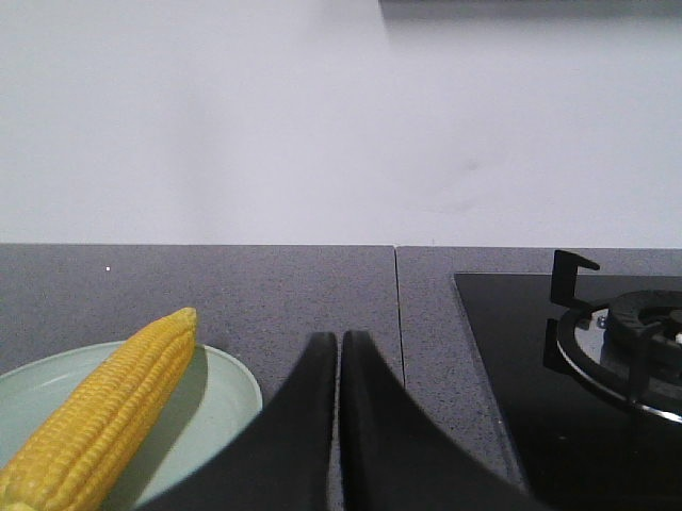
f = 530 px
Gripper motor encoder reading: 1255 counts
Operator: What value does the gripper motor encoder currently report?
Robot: The gripper motor encoder reports 1255 counts.
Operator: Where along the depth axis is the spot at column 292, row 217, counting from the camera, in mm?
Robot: 659
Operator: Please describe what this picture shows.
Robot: A yellow ear of corn rests on a pale plate on a speckled grey countertop, with a black gas cooktop to the right, a plain light wall behind, and dark gripper fingers in the foreground.
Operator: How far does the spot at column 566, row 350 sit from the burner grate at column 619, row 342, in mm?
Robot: 37
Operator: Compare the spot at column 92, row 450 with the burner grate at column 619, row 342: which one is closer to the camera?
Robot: spot at column 92, row 450
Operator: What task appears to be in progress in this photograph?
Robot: Handling food in a kitchen
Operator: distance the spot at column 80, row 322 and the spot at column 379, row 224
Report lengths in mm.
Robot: 343
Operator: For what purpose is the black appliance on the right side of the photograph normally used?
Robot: Heating and cooking food
